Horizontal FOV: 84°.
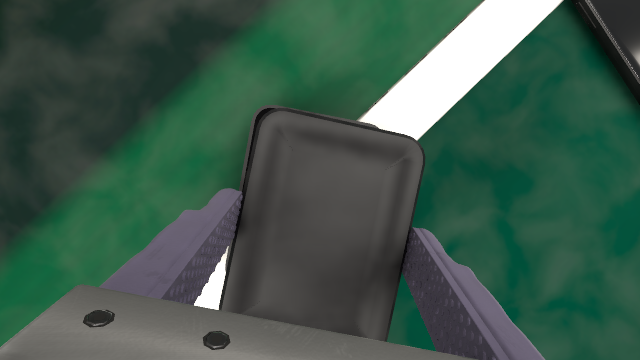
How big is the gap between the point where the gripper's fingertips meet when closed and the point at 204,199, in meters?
0.105

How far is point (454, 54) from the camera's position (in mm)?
252

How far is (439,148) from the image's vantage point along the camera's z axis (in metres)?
0.255

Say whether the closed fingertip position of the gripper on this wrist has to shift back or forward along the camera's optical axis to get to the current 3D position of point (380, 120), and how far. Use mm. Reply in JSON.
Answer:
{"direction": "forward", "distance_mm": 66}

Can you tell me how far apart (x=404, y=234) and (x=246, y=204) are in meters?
0.081

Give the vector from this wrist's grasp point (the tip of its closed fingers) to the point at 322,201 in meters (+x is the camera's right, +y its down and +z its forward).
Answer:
(0.000, -0.015, -0.004)

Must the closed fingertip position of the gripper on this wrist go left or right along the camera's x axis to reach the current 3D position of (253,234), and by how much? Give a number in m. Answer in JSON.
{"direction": "left", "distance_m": 0.035}

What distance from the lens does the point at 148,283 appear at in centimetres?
9.1

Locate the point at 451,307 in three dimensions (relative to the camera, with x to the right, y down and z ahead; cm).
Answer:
(4.6, 4.4, 12.4)

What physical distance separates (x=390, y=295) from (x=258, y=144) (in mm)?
101

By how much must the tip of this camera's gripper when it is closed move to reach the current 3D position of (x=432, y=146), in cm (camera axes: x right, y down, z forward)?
(7.9, -5.0, 7.1)

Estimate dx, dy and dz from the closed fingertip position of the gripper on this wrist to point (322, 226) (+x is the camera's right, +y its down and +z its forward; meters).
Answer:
(0.000, -0.003, -0.004)

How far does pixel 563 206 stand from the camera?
0.857 feet

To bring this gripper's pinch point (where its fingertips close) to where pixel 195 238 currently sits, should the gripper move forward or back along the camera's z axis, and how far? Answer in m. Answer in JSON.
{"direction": "back", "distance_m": 0.063}

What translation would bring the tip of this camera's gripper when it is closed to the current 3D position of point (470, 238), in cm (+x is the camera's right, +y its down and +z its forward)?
(10.8, 1.6, 7.4)

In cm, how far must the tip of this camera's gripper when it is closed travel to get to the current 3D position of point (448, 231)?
11.7

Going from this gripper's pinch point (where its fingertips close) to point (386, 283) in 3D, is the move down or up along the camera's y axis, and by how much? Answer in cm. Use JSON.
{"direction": "down", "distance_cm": 2.7}

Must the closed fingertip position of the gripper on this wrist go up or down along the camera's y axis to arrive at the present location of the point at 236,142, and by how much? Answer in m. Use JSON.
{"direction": "up", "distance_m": 0.052}

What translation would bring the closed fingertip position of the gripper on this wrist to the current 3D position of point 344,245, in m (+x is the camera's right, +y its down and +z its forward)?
(0.011, 0.007, -0.003)

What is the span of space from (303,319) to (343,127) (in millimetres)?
99
